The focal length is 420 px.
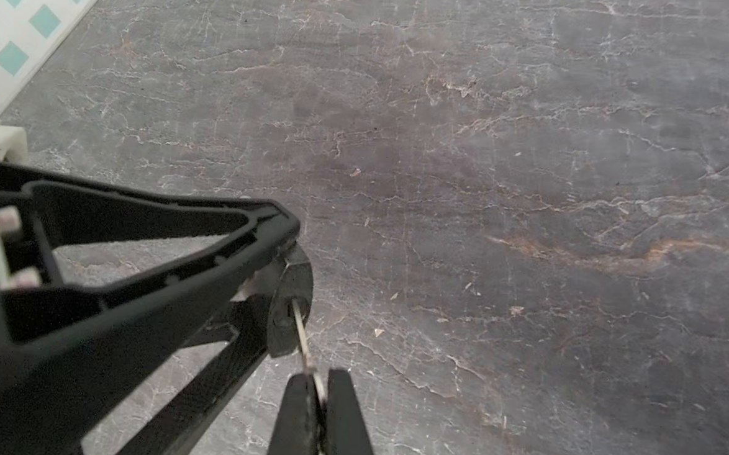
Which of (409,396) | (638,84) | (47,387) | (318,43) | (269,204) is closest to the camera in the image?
(47,387)

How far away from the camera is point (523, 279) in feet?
0.958

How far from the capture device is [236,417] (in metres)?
0.285

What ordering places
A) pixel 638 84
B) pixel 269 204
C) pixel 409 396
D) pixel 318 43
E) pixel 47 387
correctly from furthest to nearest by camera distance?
1. pixel 318 43
2. pixel 638 84
3. pixel 409 396
4. pixel 269 204
5. pixel 47 387

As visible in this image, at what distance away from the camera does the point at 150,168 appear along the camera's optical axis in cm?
35.5

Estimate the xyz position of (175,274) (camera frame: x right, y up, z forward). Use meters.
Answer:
(-0.040, -0.009, 0.085)

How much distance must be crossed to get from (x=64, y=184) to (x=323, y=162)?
24.7 centimetres

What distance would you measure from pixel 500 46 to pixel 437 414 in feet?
0.876

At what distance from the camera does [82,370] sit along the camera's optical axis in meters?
0.063

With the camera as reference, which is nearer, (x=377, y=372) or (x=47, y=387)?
(x=47, y=387)

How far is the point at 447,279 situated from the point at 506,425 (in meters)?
0.083

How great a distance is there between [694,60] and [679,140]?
0.068 m

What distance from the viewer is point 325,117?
34.8cm

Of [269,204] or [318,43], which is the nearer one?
[269,204]

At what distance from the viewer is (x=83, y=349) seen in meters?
0.062

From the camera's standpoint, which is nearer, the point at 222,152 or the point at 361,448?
the point at 361,448

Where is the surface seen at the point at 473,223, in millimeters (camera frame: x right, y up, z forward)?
(75, 5, 306)

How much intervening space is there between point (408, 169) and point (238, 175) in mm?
141

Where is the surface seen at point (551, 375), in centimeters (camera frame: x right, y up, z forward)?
(10.8, -7.9, 27.4)

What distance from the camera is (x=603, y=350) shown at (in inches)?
10.82

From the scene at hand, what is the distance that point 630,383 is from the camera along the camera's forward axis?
0.881 feet

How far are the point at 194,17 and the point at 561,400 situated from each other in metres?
0.444

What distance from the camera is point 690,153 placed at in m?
0.304
